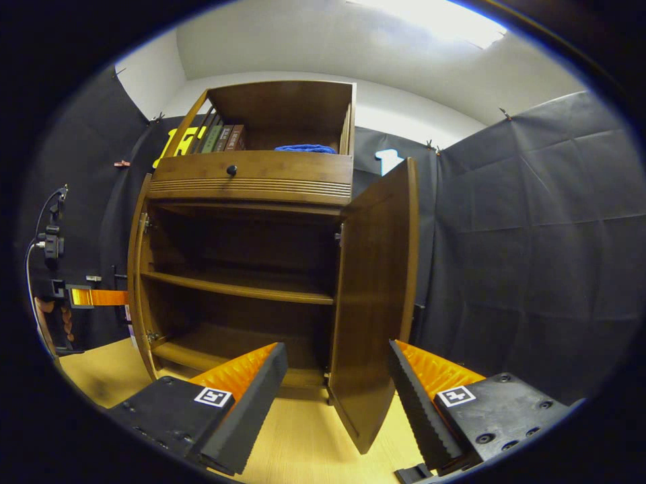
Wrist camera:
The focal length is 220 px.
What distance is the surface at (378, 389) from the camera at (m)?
Approximately 0.193 m
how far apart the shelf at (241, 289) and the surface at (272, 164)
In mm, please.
Approximately 344 mm
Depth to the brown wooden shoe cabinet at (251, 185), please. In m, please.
Approximately 0.458 m
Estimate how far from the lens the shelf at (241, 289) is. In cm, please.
Approximately 48.2 cm
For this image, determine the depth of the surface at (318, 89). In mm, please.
Approximately 610 mm
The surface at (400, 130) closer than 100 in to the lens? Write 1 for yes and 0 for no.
1
